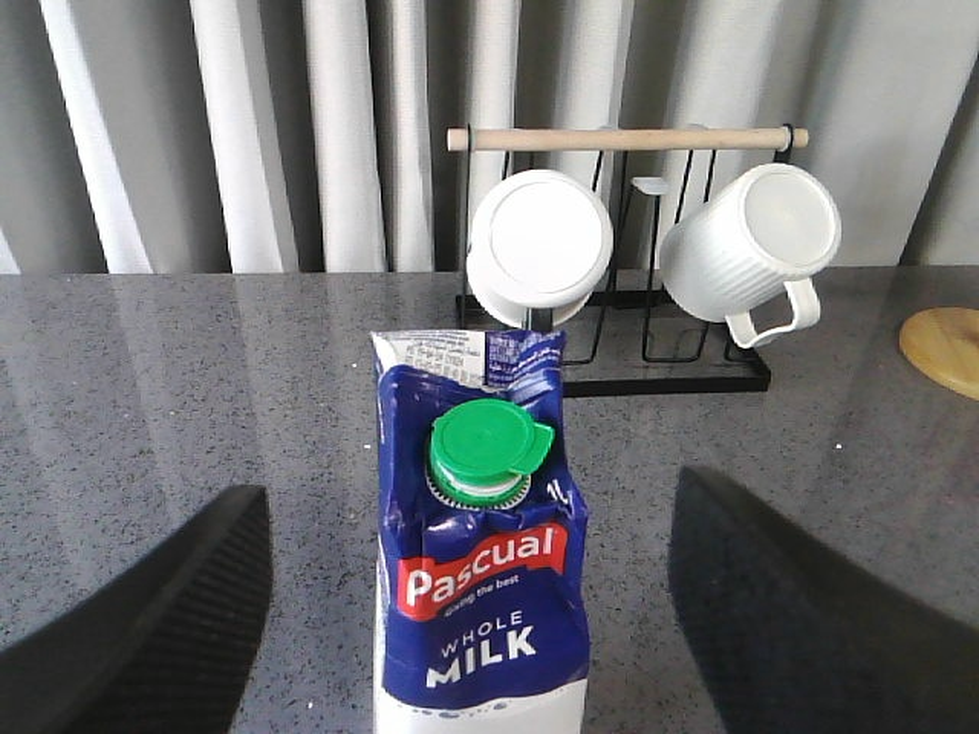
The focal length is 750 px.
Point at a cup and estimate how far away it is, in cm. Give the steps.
Location: (756, 243)
Opposite edges: (693, 314), (834, 206)
Apparent size = sqrt((834 - 693)^2 + (314 - 206)^2) = 178 px
Real size: about 11.3 cm
Distance = focal length * real size / apparent size = 750 * 11.3 / 178 = 47.6 cm
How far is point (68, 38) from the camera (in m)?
0.550
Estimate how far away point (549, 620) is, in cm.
23.2
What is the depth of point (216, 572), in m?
0.088
